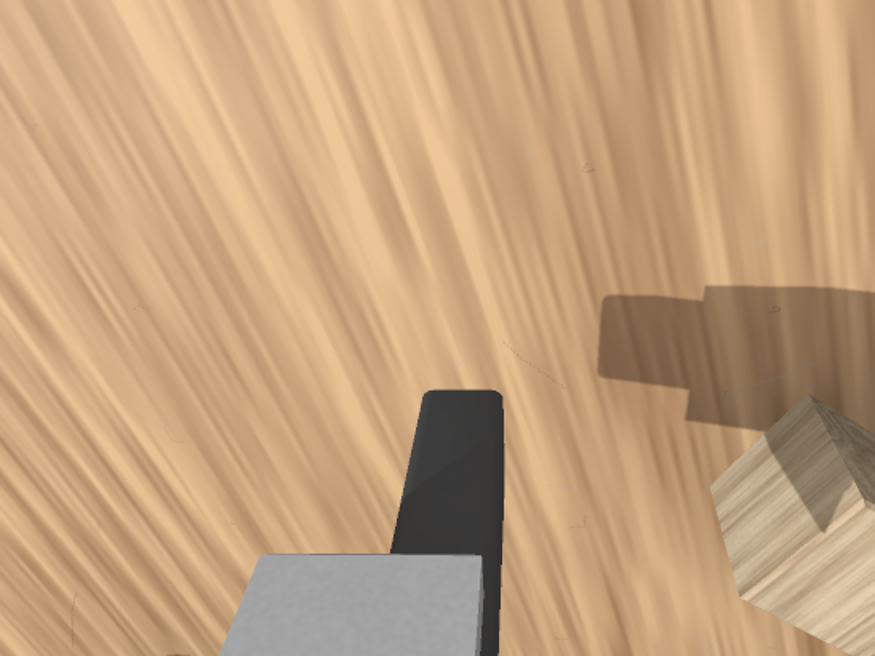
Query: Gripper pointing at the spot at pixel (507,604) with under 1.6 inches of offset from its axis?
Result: no
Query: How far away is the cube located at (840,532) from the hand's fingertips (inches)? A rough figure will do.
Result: About 1 inch straight-line.
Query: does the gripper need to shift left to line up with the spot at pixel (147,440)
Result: yes
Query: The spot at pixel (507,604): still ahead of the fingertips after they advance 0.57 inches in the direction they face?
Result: yes
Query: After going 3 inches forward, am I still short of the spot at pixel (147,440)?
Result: no
